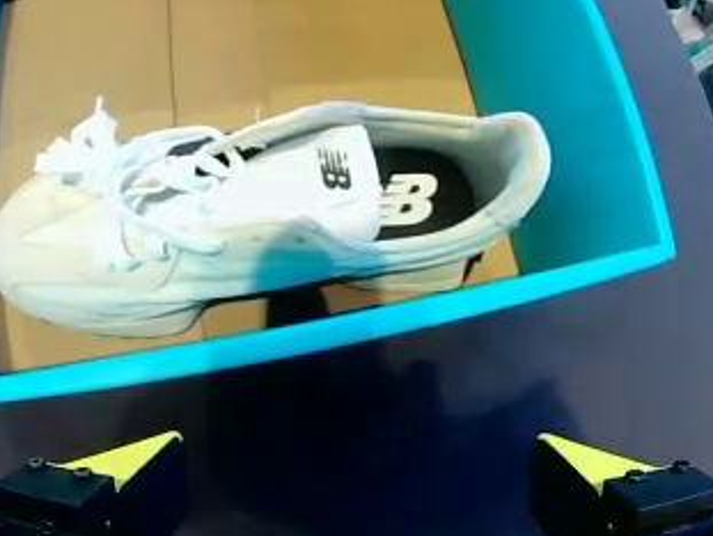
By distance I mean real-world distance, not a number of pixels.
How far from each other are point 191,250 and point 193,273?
0.054ft

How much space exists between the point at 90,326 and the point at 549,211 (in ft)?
0.877

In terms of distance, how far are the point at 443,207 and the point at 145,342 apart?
0.189 meters

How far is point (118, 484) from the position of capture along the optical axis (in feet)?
0.247

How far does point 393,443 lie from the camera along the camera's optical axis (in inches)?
11.44

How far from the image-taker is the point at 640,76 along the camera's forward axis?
0.388 metres

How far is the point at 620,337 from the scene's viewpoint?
337mm

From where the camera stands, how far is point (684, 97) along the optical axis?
401mm

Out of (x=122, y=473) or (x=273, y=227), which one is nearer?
(x=122, y=473)

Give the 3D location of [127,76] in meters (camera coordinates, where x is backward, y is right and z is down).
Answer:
(-0.280, -0.154, -0.128)

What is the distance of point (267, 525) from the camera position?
267 mm

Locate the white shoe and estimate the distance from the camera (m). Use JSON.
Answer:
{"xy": [264, 221], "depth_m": 0.177}

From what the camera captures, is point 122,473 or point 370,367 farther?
point 370,367

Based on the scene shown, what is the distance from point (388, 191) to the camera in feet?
0.837

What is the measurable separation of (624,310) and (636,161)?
0.604ft

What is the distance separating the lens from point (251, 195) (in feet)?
0.628

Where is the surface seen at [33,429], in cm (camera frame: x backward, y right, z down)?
(-24.4, -20.5, 10.2)

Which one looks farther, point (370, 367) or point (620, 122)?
point (370, 367)
